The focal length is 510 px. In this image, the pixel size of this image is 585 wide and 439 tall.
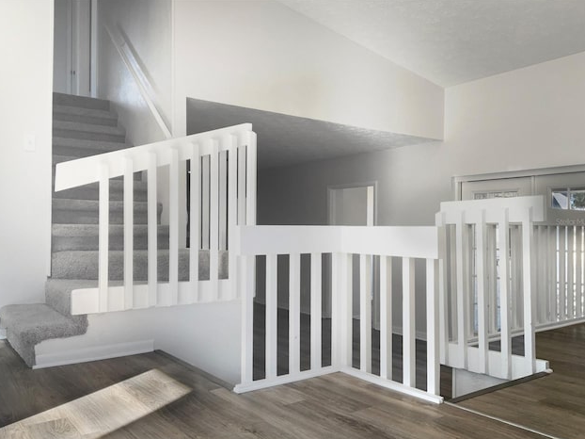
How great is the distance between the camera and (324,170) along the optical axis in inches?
286

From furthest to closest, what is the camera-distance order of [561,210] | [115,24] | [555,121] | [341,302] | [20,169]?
1. [115,24]
2. [555,121]
3. [561,210]
4. [20,169]
5. [341,302]

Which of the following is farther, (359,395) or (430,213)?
(430,213)

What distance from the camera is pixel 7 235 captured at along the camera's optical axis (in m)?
3.18

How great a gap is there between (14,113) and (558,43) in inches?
169

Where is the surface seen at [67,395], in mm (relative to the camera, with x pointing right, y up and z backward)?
(-975, -759, -2185)

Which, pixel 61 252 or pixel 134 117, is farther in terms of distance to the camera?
pixel 134 117

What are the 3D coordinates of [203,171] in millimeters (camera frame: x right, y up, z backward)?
(-632, 338, -3601)

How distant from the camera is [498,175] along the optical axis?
5.24 metres

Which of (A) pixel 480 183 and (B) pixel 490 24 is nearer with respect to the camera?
(B) pixel 490 24

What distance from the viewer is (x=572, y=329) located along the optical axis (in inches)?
160

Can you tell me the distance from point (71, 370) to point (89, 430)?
0.89 m

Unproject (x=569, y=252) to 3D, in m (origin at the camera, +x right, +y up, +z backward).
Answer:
(2.46, -0.29, -4.51)

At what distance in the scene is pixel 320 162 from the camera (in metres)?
7.35

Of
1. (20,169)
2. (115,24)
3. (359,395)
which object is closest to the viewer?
(359,395)

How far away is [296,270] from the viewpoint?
238 cm

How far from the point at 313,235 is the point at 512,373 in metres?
1.58

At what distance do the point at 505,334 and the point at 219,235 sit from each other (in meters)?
1.89

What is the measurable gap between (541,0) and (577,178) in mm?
1735

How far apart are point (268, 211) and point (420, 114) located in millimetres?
3551

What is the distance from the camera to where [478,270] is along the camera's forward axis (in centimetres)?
309

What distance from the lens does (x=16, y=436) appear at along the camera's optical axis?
174 centimetres

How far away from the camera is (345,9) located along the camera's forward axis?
4.31m
